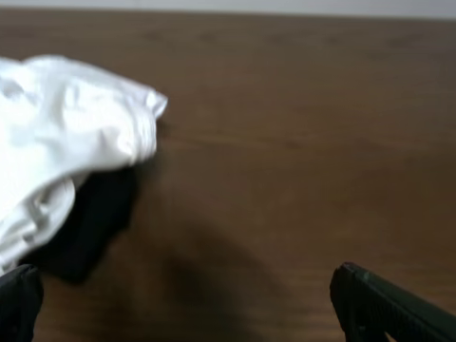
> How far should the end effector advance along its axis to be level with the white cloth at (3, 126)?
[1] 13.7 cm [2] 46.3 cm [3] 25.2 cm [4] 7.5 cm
1
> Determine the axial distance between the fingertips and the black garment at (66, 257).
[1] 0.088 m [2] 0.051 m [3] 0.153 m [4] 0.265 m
1
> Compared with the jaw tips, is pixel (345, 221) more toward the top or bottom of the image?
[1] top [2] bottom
1
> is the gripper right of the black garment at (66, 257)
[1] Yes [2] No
1
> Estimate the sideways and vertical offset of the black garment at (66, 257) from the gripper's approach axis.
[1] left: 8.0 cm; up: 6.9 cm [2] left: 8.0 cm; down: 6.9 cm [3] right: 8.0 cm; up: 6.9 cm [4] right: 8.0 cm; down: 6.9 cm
2
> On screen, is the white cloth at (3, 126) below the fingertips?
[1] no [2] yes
1
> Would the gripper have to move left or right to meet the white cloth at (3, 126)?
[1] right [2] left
2
